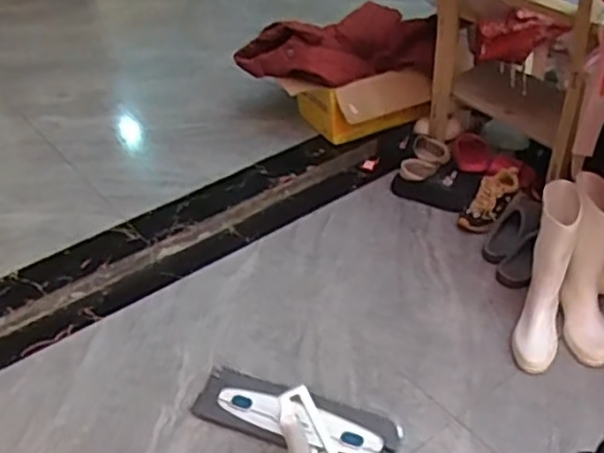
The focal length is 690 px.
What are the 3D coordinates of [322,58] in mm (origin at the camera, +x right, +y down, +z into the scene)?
(63, -493, 2061)

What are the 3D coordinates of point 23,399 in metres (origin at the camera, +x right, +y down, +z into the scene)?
(-0.649, 0.405, 1.630)

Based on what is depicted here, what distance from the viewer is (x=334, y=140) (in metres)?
2.298

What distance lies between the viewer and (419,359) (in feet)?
5.231

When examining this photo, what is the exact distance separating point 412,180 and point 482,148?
33.8cm

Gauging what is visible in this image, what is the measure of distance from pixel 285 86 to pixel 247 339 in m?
0.877

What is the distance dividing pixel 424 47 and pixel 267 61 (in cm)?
53.7

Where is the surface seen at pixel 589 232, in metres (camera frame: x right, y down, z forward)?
(0.607, 0.012, 1.425)

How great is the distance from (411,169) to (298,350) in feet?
2.471

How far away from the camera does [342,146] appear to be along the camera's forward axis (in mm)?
2271

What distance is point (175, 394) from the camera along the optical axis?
1.539 metres

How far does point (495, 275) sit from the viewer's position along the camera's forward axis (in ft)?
5.963

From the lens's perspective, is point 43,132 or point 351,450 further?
point 43,132

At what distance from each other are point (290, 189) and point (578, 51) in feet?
2.986

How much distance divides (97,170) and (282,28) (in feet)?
2.347

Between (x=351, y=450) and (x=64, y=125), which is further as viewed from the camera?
(x=64, y=125)

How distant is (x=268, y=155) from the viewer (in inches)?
86.95

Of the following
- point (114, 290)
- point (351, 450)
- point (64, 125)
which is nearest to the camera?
point (351, 450)

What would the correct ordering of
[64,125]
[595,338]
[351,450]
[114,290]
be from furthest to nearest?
[64,125]
[114,290]
[595,338]
[351,450]

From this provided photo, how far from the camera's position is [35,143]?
2396mm

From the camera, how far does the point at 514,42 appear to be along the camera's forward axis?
1894mm

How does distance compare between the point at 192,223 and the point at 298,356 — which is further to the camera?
the point at 192,223

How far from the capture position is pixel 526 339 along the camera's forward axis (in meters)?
1.542
